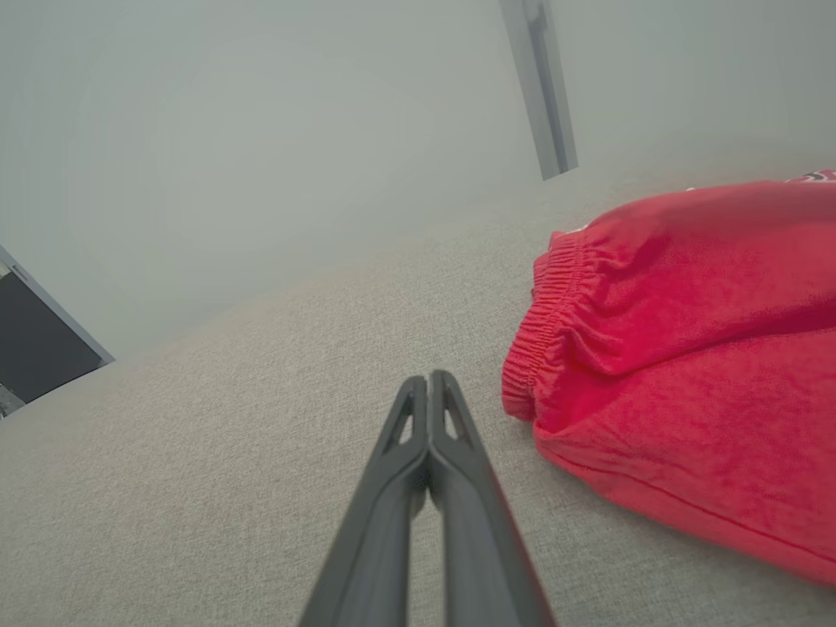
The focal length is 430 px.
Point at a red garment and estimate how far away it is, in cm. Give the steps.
Position in the image: (746, 375)
Edge pixels: (741, 185), (741, 550)
Size in pixels = 550 - 185 = 365 px
Actual size ≈ 13.1 cm
Distance from the camera = focal length * actual size / size in pixels = 430 * 13.1 / 365 = 15.4 cm
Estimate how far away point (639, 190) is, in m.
0.351
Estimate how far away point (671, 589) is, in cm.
14.6
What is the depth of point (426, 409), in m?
0.090
